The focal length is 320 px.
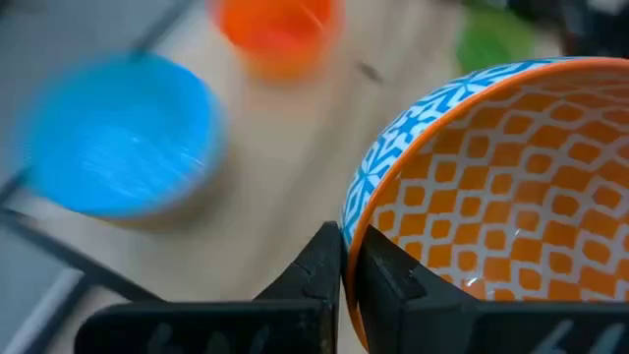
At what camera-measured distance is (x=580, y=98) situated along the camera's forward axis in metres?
0.11

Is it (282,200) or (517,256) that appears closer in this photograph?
(517,256)

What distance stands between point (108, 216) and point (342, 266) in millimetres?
166

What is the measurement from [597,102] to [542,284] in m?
0.08

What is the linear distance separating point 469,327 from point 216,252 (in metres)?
0.25

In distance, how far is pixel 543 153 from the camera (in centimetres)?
12.9

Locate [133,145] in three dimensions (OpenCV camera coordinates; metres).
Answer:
(-0.124, -0.024, 0.214)

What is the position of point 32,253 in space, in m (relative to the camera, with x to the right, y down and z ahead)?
(-0.241, 0.062, 0.266)

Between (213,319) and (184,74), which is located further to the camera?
(184,74)

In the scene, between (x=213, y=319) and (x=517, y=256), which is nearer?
(x=213, y=319)

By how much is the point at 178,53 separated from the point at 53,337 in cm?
28.5

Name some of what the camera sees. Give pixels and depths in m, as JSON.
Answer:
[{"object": "patterned orange bowl", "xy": [492, 197], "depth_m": 0.139}]

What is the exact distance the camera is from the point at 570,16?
52.5cm

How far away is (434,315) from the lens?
0.149 feet

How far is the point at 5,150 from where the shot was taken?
1.16 metres

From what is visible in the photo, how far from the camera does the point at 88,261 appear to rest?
0.843 ft

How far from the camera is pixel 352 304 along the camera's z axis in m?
0.09

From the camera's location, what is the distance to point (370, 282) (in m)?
0.08
